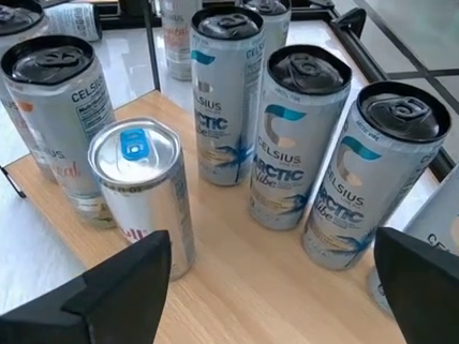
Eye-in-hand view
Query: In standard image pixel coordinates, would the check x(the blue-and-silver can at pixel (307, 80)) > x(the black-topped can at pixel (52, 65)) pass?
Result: Yes
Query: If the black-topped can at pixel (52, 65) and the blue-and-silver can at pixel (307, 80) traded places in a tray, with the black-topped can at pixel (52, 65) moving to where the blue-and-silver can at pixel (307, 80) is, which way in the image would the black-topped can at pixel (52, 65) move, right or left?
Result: Right
